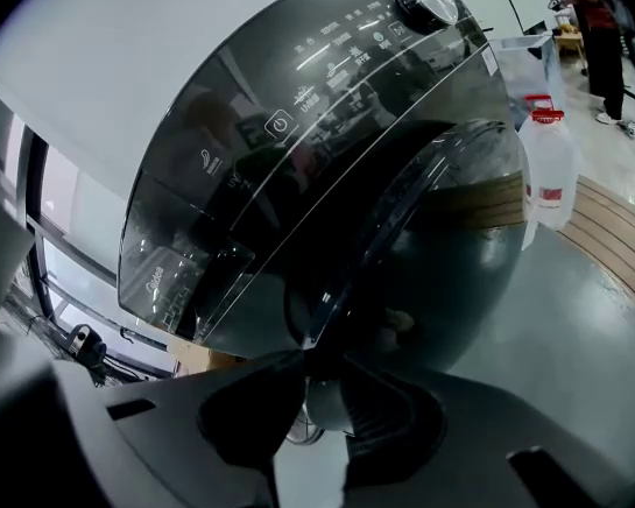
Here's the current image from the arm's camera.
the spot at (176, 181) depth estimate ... 106 millimeters
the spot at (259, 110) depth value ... 97 millimeters
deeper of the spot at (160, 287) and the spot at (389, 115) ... the spot at (160, 287)
